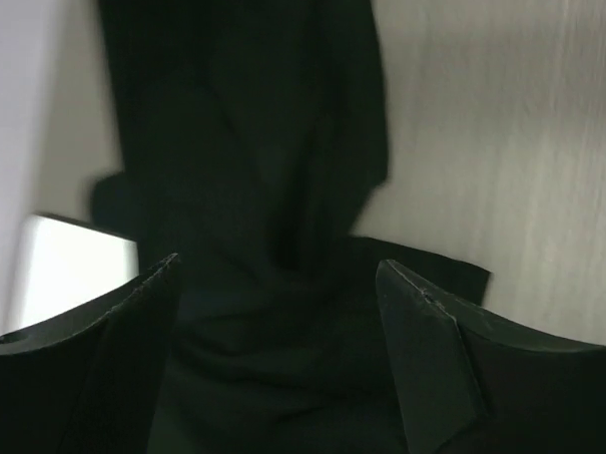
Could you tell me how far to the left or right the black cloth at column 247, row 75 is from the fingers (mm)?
left by 30
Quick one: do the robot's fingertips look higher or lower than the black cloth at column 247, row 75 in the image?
Lower
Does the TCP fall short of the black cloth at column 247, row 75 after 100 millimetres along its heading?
Yes
